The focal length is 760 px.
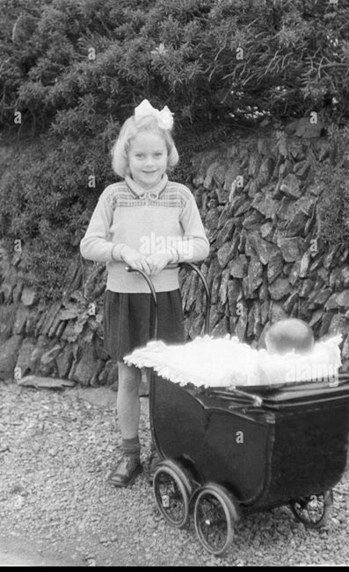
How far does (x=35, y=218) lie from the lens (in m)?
5.58

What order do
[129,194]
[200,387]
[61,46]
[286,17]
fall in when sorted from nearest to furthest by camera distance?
[200,387]
[129,194]
[286,17]
[61,46]

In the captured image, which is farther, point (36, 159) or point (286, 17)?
point (36, 159)

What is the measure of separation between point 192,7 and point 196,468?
3159 mm

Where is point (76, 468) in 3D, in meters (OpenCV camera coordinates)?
(-0.54, 1.01, 4.21)

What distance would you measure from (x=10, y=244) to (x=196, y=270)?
2.52m

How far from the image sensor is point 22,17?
579 centimetres

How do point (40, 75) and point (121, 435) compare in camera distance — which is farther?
point (40, 75)

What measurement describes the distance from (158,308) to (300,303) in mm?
1064

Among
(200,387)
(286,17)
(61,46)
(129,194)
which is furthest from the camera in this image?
(61,46)

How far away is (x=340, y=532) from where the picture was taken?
3.46 meters

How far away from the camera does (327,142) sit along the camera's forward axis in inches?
184

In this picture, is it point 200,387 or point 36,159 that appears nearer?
point 200,387

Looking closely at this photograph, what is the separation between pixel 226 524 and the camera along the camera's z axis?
3342 millimetres

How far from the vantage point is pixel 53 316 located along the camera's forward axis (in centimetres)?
546

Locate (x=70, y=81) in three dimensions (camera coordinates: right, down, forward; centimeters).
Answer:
(-73, -145, 534)

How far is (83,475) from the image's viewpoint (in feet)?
13.5

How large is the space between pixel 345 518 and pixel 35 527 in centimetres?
147

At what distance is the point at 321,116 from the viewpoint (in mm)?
4769

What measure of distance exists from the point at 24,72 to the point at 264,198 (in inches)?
90.9

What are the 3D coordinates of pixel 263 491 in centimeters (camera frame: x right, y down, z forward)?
(34, 80, 296)

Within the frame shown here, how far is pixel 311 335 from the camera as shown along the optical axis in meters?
3.08

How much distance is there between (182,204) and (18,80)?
102 inches
